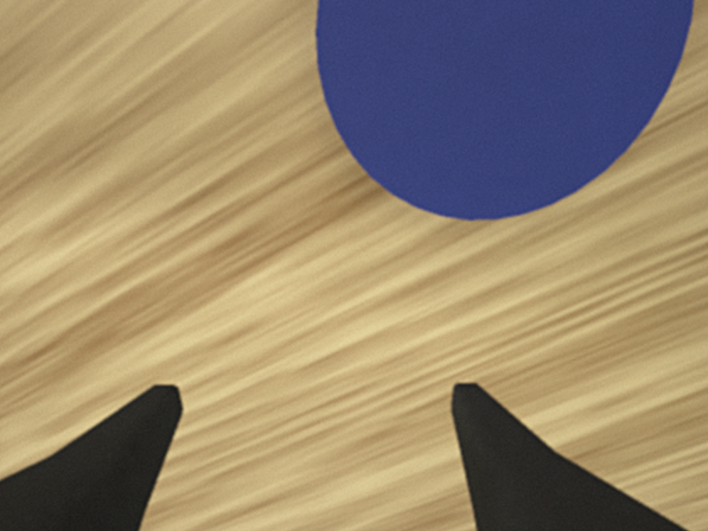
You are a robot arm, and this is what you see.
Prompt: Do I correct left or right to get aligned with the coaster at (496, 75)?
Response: right

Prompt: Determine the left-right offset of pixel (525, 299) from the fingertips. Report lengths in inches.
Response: right: 2.9 inches

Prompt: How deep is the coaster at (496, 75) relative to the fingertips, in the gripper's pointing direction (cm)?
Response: 5.4 centimetres

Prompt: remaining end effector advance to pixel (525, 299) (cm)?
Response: 5.7 centimetres

